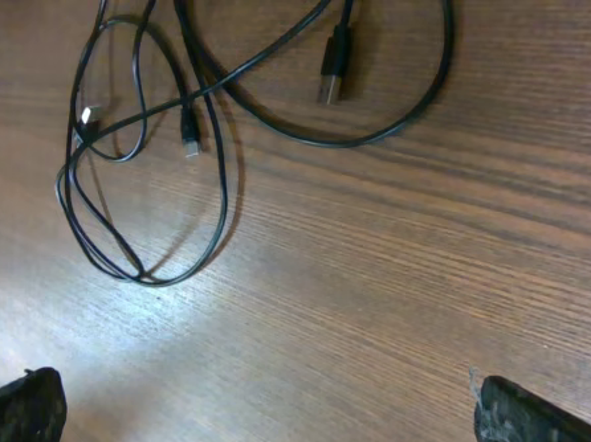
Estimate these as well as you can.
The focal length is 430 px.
quick check: the small plug near column 338, row 46 left or right of the tool tip
Answer: right
If the hand keeps moving straight where it points, how far until the fingertips are level with the small plug near column 338, row 46 in metres?
Answer: 0.141
